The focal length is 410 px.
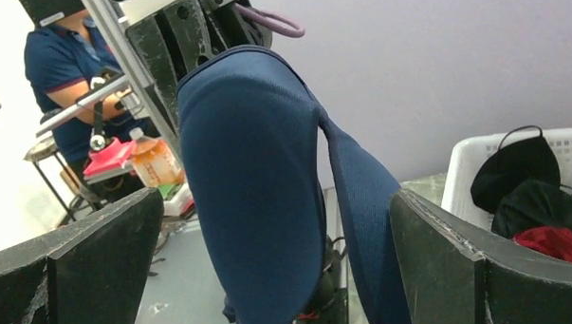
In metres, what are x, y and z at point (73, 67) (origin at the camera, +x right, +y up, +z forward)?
(-0.715, 0.316, 1.376)

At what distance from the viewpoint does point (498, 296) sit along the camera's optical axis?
0.072 metres

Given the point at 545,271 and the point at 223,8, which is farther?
the point at 223,8

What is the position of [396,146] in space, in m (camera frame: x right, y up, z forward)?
(0.227, 0.031, 0.837)

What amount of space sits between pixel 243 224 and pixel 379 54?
2.045 feet

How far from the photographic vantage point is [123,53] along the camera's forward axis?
2.375 ft

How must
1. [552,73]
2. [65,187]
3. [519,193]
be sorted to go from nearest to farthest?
[519,193] < [552,73] < [65,187]

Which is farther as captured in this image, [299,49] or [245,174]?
[299,49]

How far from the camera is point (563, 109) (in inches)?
29.76

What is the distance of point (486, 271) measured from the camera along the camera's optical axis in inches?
3.02

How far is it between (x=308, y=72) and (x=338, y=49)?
7.0 cm

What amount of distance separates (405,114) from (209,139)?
0.682 metres

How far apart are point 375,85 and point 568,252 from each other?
1.353 feet

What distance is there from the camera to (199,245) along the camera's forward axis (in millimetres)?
926

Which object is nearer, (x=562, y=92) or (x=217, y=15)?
(x=217, y=15)

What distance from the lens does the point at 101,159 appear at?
4.765ft

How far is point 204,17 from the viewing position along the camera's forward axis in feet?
0.816

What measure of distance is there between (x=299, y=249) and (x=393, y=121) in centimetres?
66.5

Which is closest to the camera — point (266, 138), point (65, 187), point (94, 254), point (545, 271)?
point (545, 271)

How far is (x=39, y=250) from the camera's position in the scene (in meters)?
0.088

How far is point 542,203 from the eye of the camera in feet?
1.972

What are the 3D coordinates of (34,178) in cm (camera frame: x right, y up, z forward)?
(-174.5, -11.1, 286.9)

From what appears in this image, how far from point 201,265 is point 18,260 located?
2.678 ft
